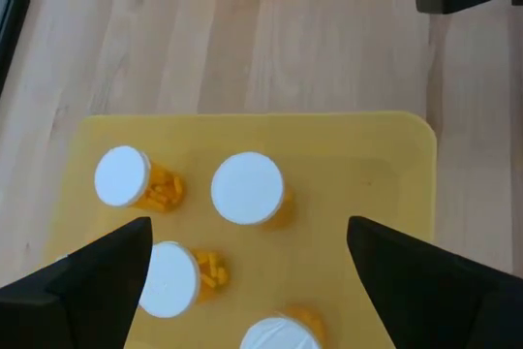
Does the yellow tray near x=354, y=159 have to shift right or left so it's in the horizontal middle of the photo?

left

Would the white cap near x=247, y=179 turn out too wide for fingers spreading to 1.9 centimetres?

Yes.

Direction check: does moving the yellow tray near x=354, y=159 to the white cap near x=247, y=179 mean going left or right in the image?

left

